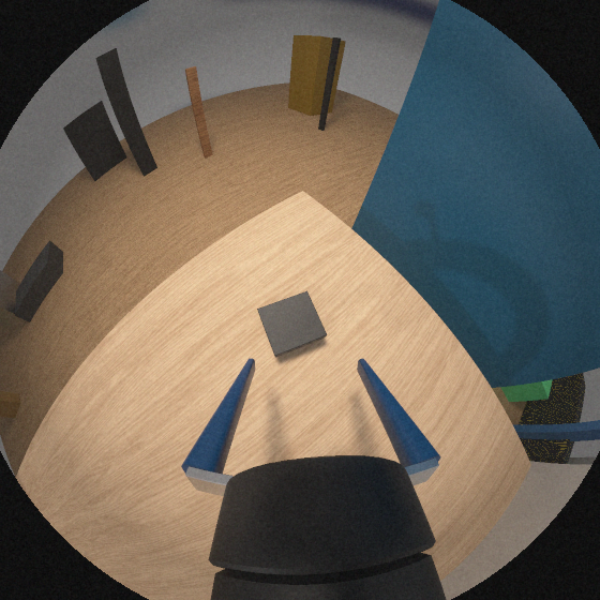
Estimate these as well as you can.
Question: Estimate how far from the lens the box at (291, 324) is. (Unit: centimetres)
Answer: Approximately 24.5 centimetres

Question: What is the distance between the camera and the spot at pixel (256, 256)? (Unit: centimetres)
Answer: Approximately 30.0 centimetres

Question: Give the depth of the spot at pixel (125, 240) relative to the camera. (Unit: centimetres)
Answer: Approximately 116.3 centimetres

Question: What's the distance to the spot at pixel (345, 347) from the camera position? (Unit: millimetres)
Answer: Approximately 262 millimetres

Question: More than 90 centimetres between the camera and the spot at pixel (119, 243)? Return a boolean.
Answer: True

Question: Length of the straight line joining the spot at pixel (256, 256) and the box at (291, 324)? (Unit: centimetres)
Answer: Approximately 12.1 centimetres

